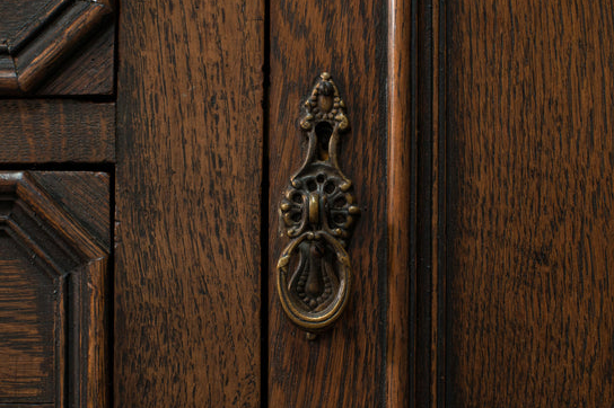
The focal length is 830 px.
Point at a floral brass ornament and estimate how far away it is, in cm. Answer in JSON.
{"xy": [317, 218], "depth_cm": 36.9}
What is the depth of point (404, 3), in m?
0.38
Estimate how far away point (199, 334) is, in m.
0.38
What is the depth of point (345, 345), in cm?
37.9
